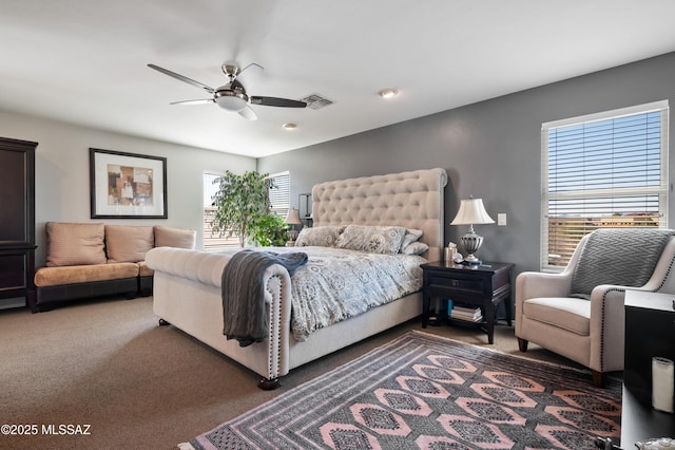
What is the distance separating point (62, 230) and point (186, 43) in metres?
3.43

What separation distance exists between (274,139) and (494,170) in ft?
11.0

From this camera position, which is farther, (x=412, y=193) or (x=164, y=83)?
(x=412, y=193)

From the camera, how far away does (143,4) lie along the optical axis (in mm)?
1993

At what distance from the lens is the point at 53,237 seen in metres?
4.20

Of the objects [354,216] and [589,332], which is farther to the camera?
[354,216]

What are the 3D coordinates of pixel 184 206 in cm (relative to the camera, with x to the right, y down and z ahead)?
(-274, -33, 572)

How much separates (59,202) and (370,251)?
437cm

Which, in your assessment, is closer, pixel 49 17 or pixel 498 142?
pixel 49 17

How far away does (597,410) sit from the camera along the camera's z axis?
179cm

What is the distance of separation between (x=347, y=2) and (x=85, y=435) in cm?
279

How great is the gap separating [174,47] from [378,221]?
2.86 metres

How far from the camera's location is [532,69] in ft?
9.27

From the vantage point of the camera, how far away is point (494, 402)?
187cm

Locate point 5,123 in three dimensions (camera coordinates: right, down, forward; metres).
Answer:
(-4.17, -1.28, 4.02)

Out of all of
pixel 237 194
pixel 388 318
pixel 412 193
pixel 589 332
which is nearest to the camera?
pixel 589 332

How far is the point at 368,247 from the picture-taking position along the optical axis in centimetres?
361

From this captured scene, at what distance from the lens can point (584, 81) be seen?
295 cm

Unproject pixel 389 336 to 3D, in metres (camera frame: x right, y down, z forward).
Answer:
(0.50, 1.06, 3.04)

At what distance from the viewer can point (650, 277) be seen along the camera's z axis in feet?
7.41

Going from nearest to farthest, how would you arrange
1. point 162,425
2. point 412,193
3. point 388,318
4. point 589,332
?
point 162,425
point 589,332
point 388,318
point 412,193

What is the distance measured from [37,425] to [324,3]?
9.41 feet

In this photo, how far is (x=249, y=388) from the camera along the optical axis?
2.06 meters
